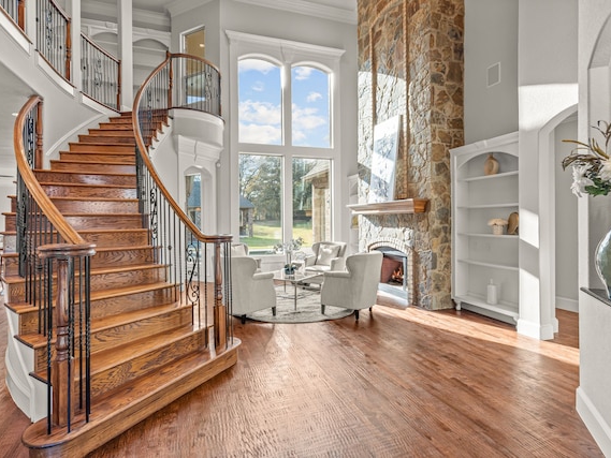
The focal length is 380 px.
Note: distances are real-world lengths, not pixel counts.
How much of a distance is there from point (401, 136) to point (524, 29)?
2281mm

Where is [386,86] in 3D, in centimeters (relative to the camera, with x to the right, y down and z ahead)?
(139, -247, 669)

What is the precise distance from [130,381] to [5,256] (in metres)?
1.56

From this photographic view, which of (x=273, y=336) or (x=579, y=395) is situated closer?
(x=579, y=395)

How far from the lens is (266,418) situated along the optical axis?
8.27 feet

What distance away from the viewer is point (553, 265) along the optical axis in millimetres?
4270

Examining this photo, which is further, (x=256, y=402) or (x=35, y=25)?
(x=35, y=25)

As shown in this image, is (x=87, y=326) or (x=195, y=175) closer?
(x=87, y=326)

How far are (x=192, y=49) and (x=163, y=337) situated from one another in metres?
7.94

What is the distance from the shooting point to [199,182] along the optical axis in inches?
329

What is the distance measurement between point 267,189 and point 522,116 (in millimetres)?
5605

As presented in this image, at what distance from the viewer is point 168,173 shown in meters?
6.98

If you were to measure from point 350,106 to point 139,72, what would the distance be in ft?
17.8

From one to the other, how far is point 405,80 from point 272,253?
4627 millimetres

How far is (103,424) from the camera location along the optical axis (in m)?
2.18

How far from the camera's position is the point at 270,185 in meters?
8.89

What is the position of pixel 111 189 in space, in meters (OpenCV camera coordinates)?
(-2.36, -0.48, 4.61)

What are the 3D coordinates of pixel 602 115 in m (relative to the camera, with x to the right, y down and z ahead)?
(1.79, -0.69, 2.37)

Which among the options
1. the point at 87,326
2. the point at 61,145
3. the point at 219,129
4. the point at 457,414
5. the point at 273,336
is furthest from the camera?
the point at 219,129

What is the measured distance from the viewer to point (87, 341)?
7.19ft

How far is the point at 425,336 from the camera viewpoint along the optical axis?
4.32 m

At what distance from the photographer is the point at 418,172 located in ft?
19.4

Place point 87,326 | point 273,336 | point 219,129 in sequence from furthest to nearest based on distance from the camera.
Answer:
point 219,129
point 273,336
point 87,326
